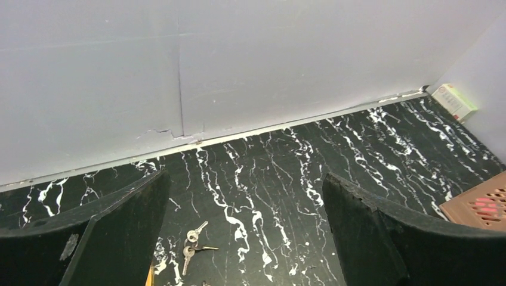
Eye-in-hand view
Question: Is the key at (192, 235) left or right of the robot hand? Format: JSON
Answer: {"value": "left"}

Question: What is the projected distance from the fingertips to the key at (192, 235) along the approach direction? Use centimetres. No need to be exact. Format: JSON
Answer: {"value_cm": 8}

